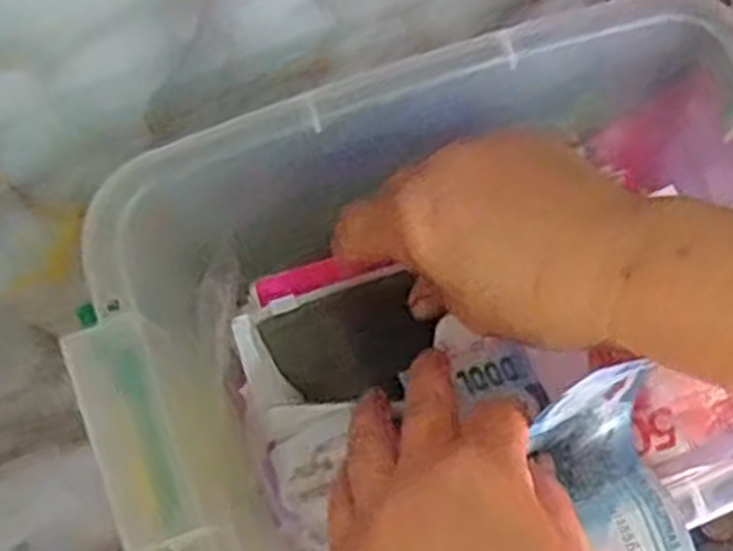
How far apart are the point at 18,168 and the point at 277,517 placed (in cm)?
17.5

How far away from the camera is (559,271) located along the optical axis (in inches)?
12.09

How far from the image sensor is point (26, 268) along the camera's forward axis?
45.3 centimetres

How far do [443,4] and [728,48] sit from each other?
12.3cm

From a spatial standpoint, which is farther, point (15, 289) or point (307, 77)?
point (15, 289)

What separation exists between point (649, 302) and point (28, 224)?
27.6cm

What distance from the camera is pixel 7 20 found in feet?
1.100

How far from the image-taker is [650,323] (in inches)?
11.48

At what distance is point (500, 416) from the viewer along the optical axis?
30.3 cm

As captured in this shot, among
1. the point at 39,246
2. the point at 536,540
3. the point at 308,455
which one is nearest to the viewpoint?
the point at 536,540

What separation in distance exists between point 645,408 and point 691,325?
77mm

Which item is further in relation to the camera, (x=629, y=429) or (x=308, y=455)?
(x=308, y=455)

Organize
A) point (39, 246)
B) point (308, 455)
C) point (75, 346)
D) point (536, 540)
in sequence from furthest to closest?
point (39, 246)
point (308, 455)
point (75, 346)
point (536, 540)

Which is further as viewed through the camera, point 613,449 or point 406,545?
point 613,449

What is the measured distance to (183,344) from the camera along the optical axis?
1.203 ft

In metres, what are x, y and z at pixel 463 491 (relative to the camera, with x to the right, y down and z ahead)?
(0.029, 0.065, 0.270)

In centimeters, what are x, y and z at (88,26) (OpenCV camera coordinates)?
(-9.5, -8.6, 35.2)

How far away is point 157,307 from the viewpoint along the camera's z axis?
1.167 ft

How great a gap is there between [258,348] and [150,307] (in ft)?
0.241

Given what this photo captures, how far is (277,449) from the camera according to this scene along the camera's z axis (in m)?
0.395

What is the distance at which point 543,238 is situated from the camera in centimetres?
31.3

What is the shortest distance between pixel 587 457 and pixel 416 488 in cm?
9.5

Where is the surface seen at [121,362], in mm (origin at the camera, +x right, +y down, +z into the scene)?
(-85, 32, 339)
